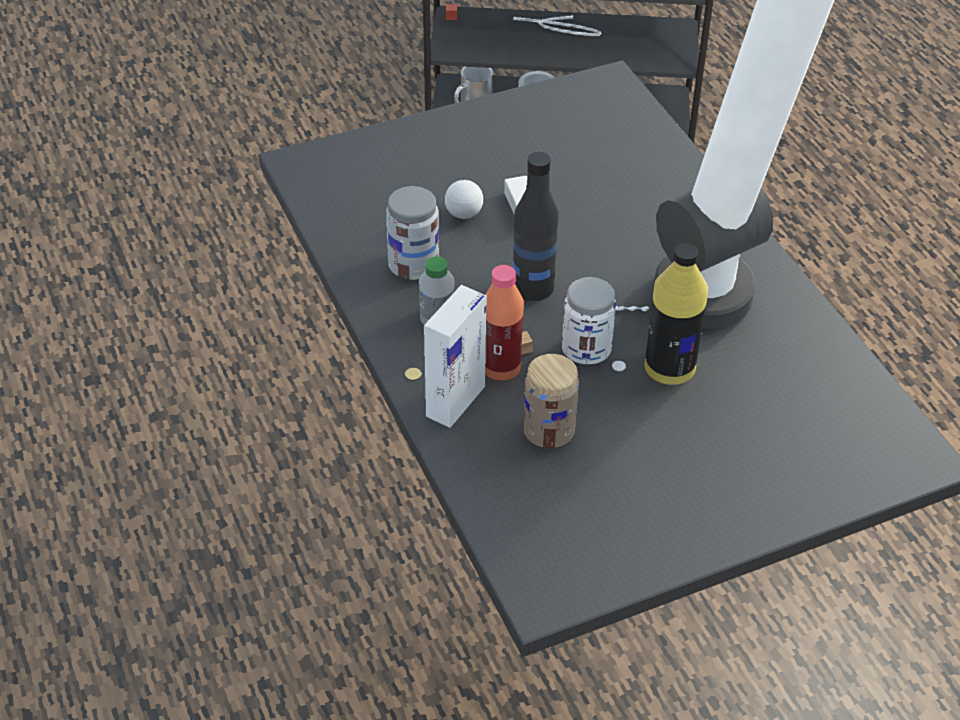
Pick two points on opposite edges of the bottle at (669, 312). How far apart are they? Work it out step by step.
True size ≈ 6.8 cm
Opposite edges: (651, 310), (703, 317)
Apparent size = √((703 - 651)² + (317 - 310)²) = 52 px
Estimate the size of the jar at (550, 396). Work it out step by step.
True size ≈ 12.3 cm
Opposite edges: (548, 447), (553, 354)
Apparent size = √((553 - 548)² + (447 - 354)²) = 93 px
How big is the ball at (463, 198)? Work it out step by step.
True size ≈ 5.4 cm
Opposite edges: (450, 212), (476, 186)
Apparent size = √((476 - 450)² + (212 - 186)²) = 37 px
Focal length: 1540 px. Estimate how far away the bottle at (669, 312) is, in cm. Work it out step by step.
Depth = focal length · true size / apparent size = 1540 · 6.8 / 52 = 201.4 cm
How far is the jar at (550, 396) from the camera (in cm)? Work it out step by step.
Depth = focal length · true size / apparent size = 1540 · 12.3 / 93 = 203.7 cm
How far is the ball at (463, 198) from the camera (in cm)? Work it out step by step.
Depth = focal length · true size / apparent size = 1540 · 5.4 / 37 = 224.8 cm
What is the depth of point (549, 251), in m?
2.115
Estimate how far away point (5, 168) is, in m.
3.723
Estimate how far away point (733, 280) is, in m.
2.134
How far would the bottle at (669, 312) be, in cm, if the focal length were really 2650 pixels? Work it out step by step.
Depth = focal length · true size / apparent size = 2650 · 6.8 / 52 = 346.5 cm
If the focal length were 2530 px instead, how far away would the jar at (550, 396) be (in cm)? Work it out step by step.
Depth = focal length · true size / apparent size = 2530 · 12.3 / 93 = 334.6 cm
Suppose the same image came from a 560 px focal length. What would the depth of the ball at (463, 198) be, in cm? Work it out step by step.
Depth = focal length · true size / apparent size = 560 · 5.4 / 37 = 81.7 cm
